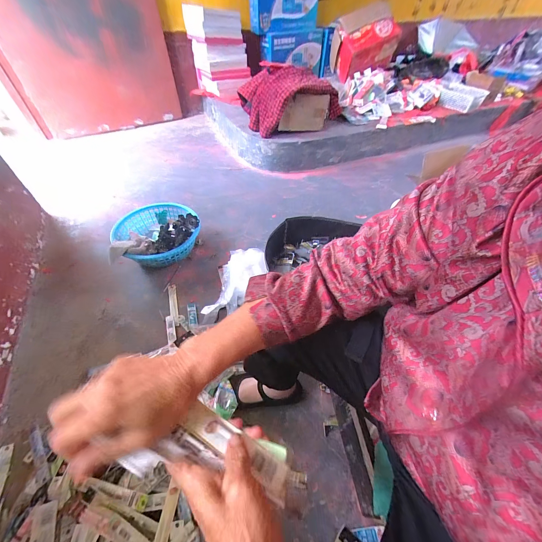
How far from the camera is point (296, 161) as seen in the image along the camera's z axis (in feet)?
4.821

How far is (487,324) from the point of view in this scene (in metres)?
0.180

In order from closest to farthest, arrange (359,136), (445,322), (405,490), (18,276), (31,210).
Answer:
(445,322)
(405,490)
(18,276)
(31,210)
(359,136)

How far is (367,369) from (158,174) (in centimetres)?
157.3

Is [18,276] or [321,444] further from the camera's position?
[18,276]

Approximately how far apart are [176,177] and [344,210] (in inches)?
38.60

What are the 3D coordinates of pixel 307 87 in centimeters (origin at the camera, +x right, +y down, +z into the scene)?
(19.8, -100.6, 135.9)

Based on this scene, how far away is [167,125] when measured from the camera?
77.72 inches

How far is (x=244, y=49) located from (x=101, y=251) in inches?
83.15

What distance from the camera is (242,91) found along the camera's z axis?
4.675ft

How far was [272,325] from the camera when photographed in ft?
0.898

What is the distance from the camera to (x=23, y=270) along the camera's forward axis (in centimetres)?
90.8

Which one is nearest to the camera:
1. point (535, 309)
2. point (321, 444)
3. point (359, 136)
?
point (535, 309)

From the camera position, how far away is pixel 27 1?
1289 millimetres

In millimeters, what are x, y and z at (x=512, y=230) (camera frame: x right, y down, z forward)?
(142, -24, 146)

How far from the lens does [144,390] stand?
0.207 m

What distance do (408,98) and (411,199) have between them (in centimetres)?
227.1

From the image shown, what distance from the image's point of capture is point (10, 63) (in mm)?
1279

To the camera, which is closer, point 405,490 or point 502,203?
point 502,203

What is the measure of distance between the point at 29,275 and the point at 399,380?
123.8 cm

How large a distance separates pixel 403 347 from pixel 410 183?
5.112 ft

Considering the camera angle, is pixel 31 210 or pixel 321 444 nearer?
pixel 321 444

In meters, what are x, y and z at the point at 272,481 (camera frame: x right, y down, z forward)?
(0.001, 0.198, 0.233)
